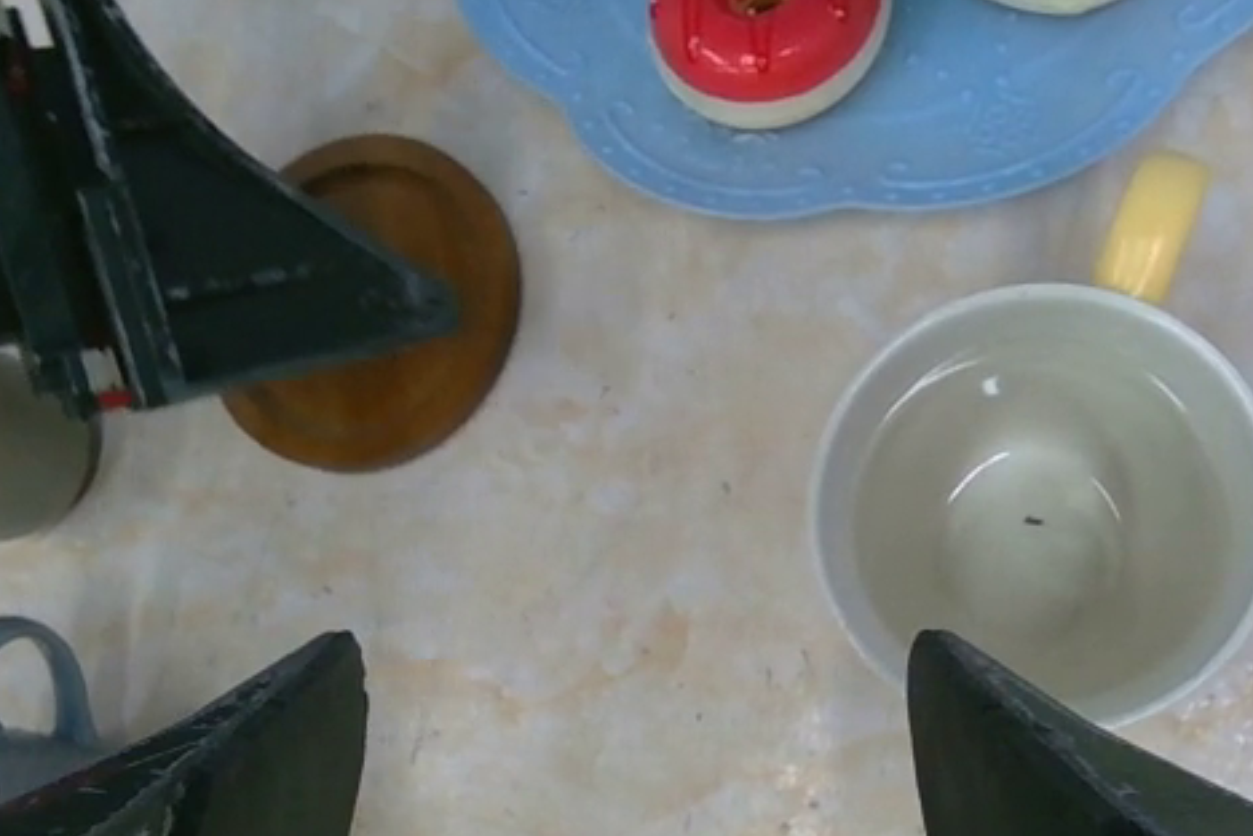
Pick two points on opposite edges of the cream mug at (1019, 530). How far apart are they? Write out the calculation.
Actual size: about 8.1 cm
Endpoints: (857, 647), (1238, 375)
Apparent size = sqrt((1238 - 857)^2 + (647 - 375)^2) = 468 px
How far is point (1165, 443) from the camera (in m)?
0.22
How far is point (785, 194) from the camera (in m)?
0.32
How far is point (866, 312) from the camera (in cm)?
32.8
